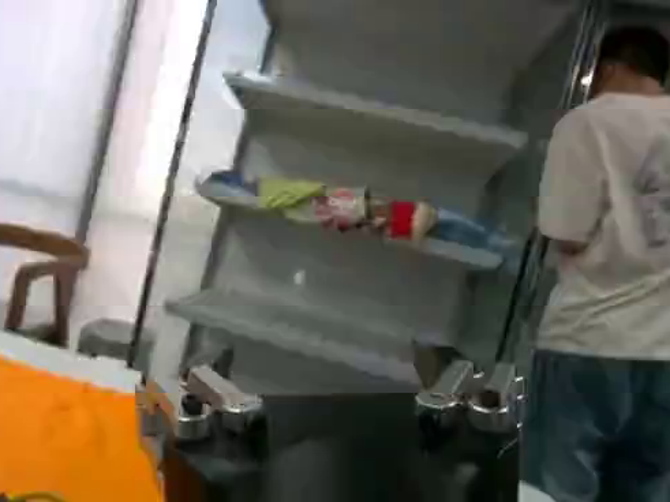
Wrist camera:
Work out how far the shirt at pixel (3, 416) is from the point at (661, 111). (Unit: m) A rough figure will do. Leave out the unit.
1.27

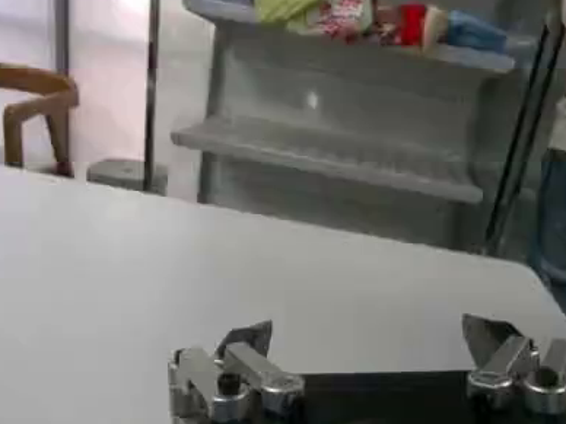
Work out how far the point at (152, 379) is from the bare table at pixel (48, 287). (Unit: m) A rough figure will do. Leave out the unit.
0.16

